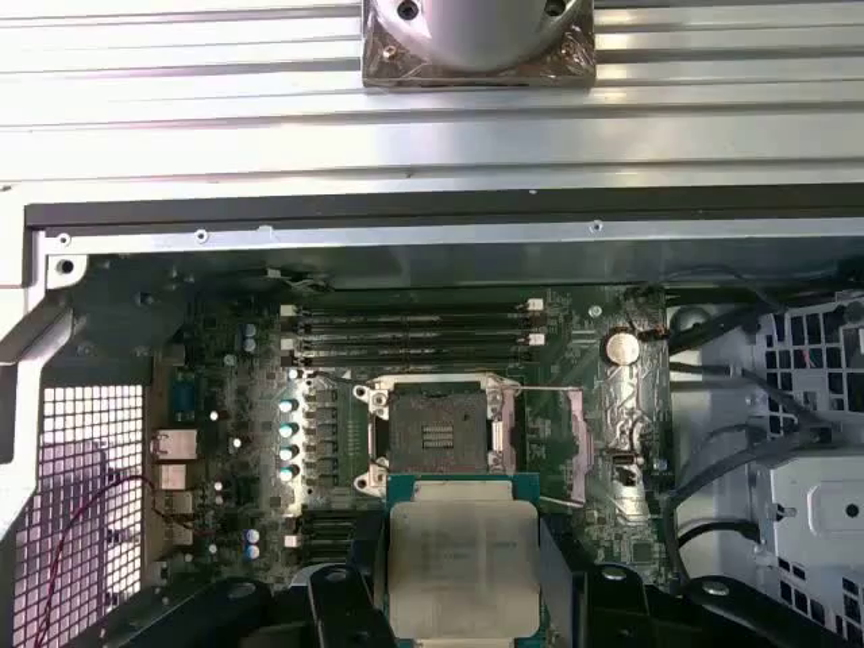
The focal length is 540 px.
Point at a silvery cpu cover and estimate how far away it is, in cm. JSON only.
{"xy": [419, 41], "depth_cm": 34.7}
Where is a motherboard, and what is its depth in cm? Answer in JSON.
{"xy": [313, 394], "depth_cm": 32.9}
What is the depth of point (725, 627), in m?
0.100
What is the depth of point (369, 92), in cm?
37.1
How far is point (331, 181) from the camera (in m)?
0.361
